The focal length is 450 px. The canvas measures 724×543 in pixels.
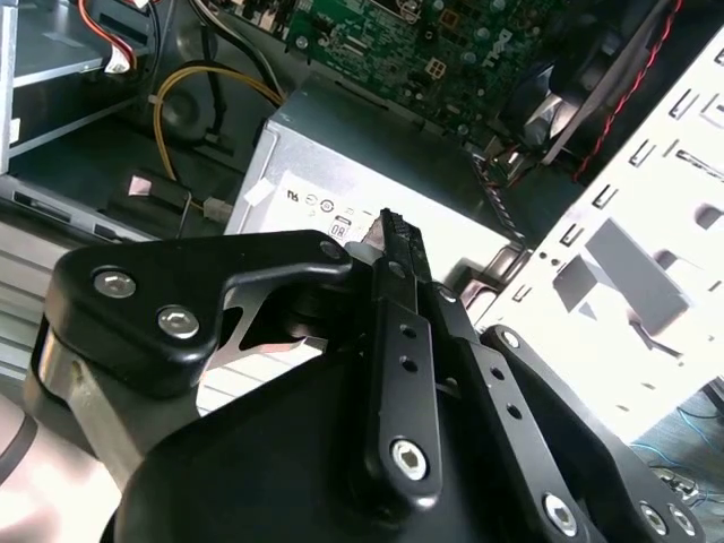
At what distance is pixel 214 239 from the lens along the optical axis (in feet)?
0.326

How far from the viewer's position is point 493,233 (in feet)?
0.731

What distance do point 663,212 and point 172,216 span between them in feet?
1.246

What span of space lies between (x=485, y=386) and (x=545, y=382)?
0.025 meters

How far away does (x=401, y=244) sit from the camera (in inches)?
5.69

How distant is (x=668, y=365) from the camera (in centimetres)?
47.2

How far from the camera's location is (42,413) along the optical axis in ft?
0.270

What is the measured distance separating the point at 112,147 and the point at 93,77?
0.179ft

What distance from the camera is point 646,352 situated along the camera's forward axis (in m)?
0.463

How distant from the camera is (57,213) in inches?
8.51

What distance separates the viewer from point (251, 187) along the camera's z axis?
0.215 meters

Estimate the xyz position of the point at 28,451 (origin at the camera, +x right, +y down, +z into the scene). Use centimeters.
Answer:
(-30.8, 17.1, 41.0)

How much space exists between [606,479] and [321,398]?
5.6cm

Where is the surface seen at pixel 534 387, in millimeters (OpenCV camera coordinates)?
(40, 28, 103)

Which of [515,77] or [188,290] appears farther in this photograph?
[515,77]

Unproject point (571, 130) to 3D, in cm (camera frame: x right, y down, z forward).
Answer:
(9.2, -6.0, 19.4)

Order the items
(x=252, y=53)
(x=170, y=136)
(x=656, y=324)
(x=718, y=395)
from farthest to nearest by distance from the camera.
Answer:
(x=718, y=395) > (x=170, y=136) > (x=252, y=53) > (x=656, y=324)

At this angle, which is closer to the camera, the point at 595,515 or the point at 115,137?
the point at 595,515

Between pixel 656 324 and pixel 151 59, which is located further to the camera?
pixel 151 59

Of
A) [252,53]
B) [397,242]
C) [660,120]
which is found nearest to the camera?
[397,242]

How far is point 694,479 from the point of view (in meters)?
1.882

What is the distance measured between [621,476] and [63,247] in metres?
0.245
